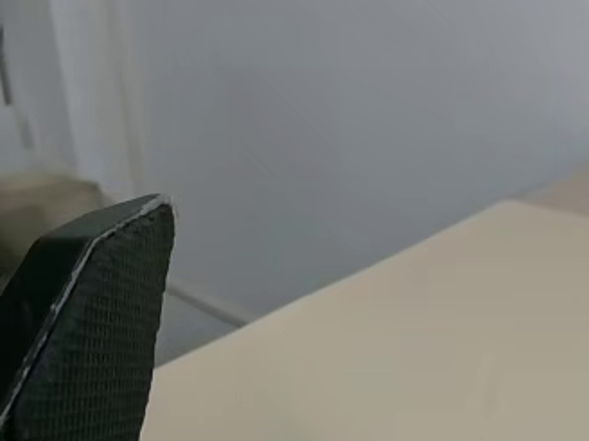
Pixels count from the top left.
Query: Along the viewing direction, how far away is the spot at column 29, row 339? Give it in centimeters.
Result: Approx. 7 cm.
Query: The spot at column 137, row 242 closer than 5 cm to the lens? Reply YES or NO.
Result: NO.
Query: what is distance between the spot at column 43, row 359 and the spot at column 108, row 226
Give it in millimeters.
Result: Approx. 22 mm.
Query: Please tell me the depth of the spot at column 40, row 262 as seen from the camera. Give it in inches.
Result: Approx. 3 in.
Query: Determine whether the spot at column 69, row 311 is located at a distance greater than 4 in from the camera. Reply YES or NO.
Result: NO.
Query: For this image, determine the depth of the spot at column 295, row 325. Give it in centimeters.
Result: Approx. 44 cm.
